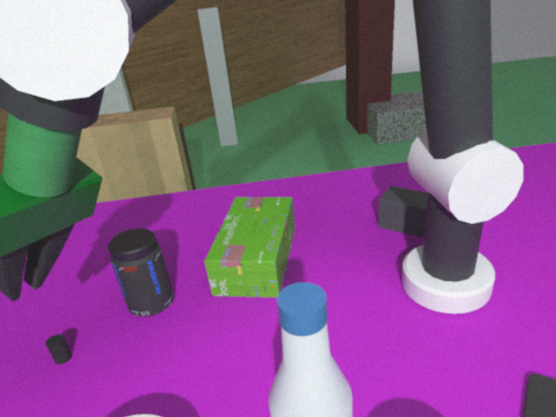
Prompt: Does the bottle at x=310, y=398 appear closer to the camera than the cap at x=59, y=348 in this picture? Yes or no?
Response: Yes

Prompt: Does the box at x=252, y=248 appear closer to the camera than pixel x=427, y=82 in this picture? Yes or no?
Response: No

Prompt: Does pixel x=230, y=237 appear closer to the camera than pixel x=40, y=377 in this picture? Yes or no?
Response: No

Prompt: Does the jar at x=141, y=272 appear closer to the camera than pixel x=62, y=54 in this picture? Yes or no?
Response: No

